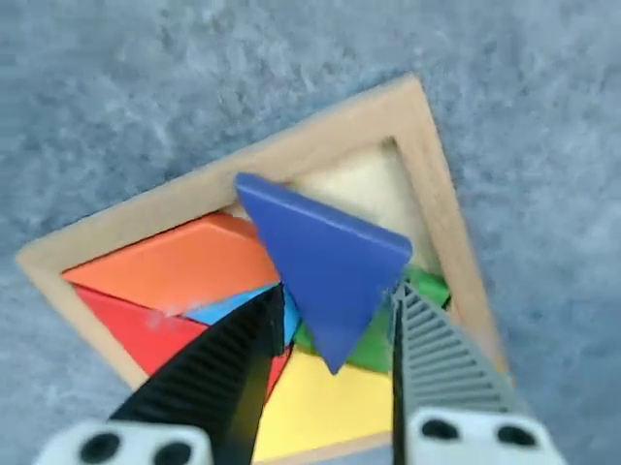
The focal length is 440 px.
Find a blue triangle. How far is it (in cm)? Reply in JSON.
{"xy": [337, 261], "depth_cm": 11.1}
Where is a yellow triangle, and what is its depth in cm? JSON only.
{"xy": [315, 409], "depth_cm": 15.3}
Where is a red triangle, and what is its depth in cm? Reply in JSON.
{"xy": [151, 336], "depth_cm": 13.7}
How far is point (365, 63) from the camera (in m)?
0.104
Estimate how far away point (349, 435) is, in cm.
16.0
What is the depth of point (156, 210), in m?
0.116
